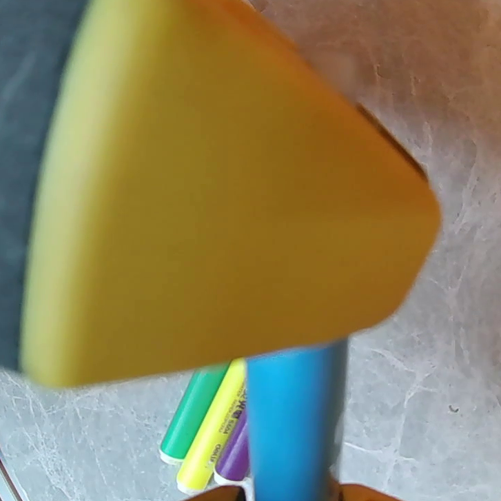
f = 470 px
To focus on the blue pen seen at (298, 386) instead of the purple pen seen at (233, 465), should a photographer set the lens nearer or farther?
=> Nearer
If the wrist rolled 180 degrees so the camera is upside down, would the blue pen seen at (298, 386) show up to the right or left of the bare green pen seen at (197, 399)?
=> Left
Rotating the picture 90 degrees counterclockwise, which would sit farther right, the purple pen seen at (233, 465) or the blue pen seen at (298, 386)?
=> The purple pen
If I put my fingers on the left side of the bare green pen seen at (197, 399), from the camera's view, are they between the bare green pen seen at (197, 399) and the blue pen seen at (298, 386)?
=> No
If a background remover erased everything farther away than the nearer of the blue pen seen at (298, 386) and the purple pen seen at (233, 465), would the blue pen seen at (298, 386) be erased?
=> No
